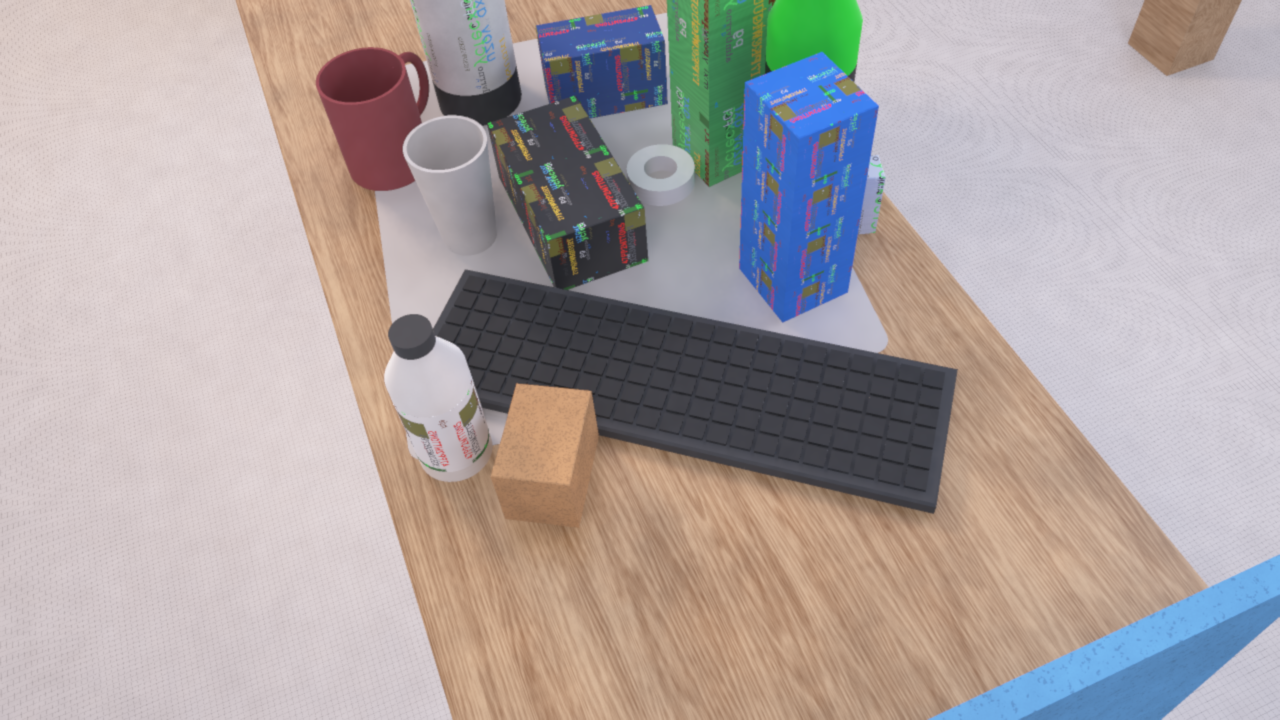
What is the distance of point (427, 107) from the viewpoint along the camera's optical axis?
1.069m

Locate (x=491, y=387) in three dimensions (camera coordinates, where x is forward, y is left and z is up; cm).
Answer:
(82.6, 12.1, -2.2)

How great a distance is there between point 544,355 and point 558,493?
156 millimetres

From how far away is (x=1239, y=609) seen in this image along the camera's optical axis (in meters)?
0.596

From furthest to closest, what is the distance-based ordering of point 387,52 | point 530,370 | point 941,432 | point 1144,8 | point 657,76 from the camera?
point 1144,8, point 657,76, point 387,52, point 530,370, point 941,432

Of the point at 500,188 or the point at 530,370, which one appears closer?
the point at 530,370

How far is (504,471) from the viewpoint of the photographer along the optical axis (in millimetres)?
722

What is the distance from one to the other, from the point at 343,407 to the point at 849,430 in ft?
4.163

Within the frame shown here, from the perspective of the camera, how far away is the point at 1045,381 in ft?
5.866

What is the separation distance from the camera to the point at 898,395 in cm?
79.9

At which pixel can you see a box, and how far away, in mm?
(546, 455), 728 mm

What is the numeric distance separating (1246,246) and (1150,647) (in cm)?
165.9

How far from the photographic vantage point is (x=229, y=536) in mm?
1697

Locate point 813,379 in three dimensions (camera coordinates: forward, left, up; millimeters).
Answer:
(813, -139, -16)

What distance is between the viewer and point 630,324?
2.819 ft

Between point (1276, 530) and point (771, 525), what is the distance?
1242 mm

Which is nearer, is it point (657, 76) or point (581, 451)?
point (581, 451)

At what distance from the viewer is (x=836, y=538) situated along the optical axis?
0.748 m
